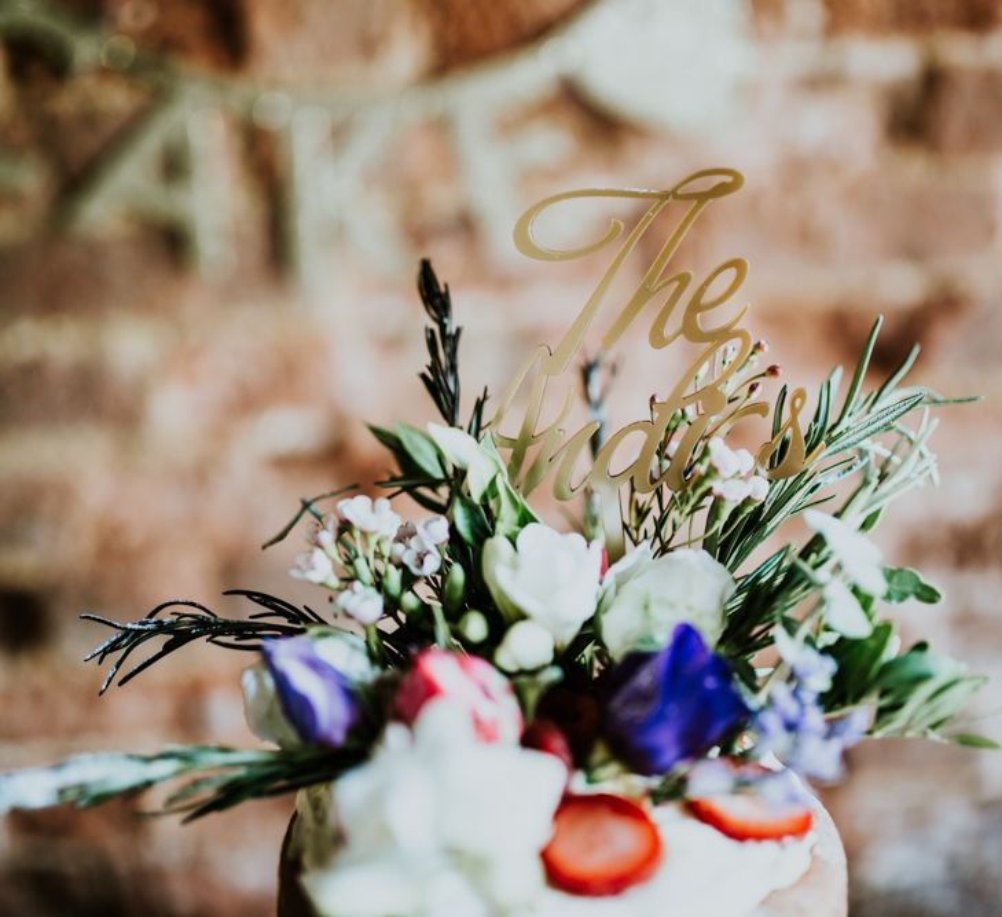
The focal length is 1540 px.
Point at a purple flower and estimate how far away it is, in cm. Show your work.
Position in the image: (671, 704)
Endpoints: (617, 754), (720, 657)
Apparent size = √((720 − 617)² + (754 − 657)²) = 141 px
Physical size ≈ 3.6 cm
Depth = focal length × physical size / apparent size = 1540 × 3.6 / 141 = 39.3 cm
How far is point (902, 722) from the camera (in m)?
0.410
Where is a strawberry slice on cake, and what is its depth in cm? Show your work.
Position in the image: (601, 844)
Endpoints: (543, 857), (660, 835)
Apparent size = √((660 − 543)² + (857 − 835)²) = 119 px
Physical size ≈ 3.1 cm
Depth = focal length × physical size / apparent size = 1540 × 3.1 / 119 = 40.1 cm
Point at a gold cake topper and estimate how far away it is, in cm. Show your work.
Position in the image: (687, 327)
Endpoints: (610, 547), (701, 171)
Apparent size = √((701 − 610)² + (547 − 171)²) = 387 px
Physical size ≈ 11.4 cm
Depth = focal length × physical size / apparent size = 1540 × 11.4 / 387 = 45.4 cm
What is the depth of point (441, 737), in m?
0.374
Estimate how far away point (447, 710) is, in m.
0.376
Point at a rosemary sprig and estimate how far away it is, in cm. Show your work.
Position in the image: (197, 628)
Endpoints: (84, 659), (315, 612)
Apparent size = √((315 − 84)² + (659 − 612)²) = 236 px
Physical size ≈ 6.8 cm
Depth = focal length × physical size / apparent size = 1540 × 6.8 / 236 = 44.4 cm
